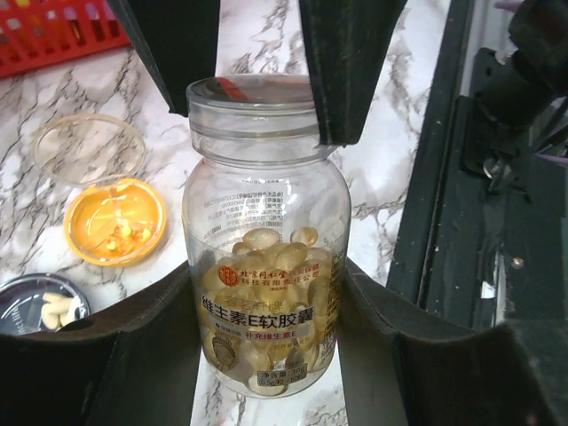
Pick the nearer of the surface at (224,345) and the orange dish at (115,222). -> The surface at (224,345), I think.
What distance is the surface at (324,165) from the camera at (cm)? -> 8.8 cm.
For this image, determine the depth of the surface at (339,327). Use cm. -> I'd estimate 12.8 cm.
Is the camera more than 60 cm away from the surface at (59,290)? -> Nope
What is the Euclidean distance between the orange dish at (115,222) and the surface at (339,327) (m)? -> Estimated: 0.219 m.
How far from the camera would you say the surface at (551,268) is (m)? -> Approximately 0.320 m.
